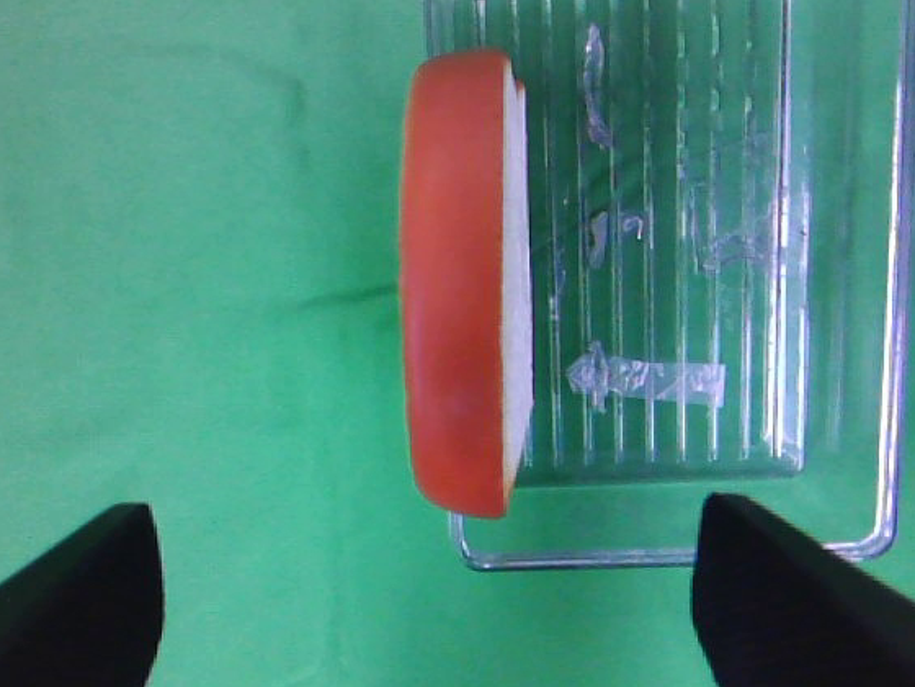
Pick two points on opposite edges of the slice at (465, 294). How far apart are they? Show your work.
Real span ≈ 9.3 cm
Opposite edges: (465, 53), (465, 514)
Span in the image = 514 − 53 = 461 px
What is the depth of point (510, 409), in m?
0.16
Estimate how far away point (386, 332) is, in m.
0.29
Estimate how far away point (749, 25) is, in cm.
26.5
